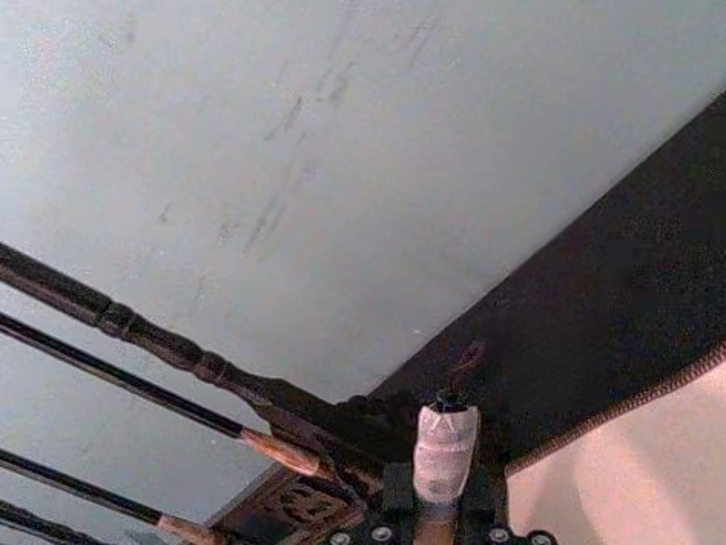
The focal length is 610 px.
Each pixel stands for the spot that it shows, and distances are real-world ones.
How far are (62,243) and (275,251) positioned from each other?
169 mm

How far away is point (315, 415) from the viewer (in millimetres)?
263

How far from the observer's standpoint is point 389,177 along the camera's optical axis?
0.390 metres

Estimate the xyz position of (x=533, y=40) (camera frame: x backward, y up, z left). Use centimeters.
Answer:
(-31.6, 12.3, -9.0)

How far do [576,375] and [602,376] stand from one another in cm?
1.9

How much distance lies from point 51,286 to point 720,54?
0.332m

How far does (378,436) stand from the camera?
0.277 metres

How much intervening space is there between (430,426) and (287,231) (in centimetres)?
31.2

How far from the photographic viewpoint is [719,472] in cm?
20.2

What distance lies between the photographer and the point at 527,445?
1.009 ft

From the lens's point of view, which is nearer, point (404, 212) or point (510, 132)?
point (510, 132)

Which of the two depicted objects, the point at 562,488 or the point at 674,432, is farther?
the point at 562,488

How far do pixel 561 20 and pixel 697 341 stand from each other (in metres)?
0.176

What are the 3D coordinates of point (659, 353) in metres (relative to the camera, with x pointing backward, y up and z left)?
(-0.259, -0.036, -0.132)

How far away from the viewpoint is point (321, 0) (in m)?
0.322

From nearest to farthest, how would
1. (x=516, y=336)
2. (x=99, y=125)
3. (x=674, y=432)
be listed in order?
(x=674, y=432), (x=516, y=336), (x=99, y=125)

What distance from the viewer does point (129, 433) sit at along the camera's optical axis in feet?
2.196

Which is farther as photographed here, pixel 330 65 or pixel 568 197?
pixel 568 197

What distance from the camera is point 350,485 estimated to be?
259mm

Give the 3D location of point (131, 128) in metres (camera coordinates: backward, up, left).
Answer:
(-0.395, 0.091, 0.146)

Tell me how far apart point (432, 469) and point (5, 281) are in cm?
18.0

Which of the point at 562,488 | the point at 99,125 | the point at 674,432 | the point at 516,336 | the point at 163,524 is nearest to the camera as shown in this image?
the point at 674,432

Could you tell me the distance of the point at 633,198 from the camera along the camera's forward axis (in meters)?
0.334
